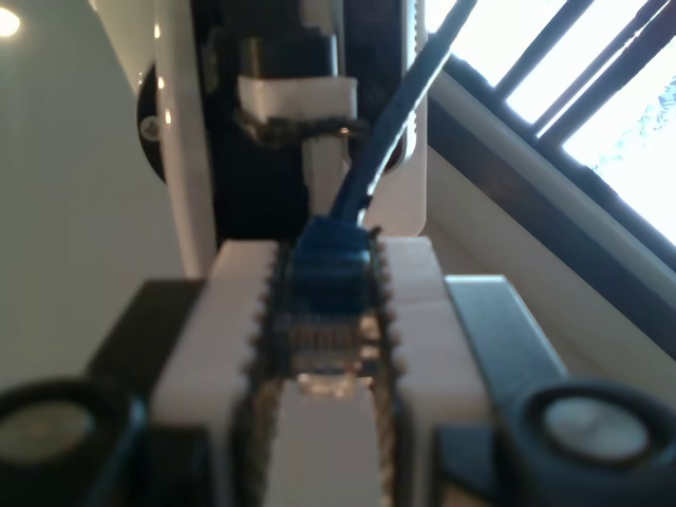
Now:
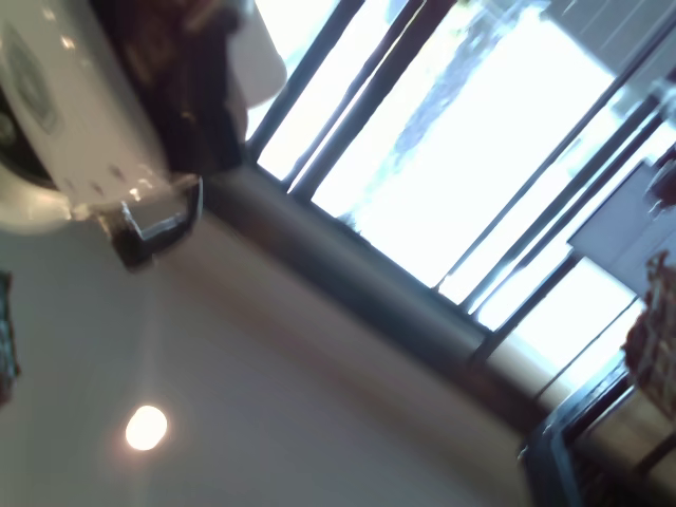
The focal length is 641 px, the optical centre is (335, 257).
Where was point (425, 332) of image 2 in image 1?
[673, 312]
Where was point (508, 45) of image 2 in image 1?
out of view
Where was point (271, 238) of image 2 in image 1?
[509, 184]
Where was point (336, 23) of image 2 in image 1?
out of view
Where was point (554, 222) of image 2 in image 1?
out of view
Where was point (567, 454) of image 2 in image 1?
out of view
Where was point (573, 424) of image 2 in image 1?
out of view
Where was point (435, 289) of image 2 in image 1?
out of view
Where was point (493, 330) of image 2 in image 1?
out of view
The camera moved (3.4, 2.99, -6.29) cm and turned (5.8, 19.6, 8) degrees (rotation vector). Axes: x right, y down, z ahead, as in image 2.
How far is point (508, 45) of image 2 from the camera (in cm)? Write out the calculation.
Match in image 1: out of view, so can't triangulate
Depth ~ 285.1 cm
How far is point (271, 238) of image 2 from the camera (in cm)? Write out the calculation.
Match in image 1: (509, 184)
Lens distortion: small
With the camera's turn undone = (509, 184) rotated by (-5.8, -19.6, -8) degrees = (279, 243)
Parallax in x = 279 - 271 = 8 px, too small to triangulate
Depth ~ 293.7 cm
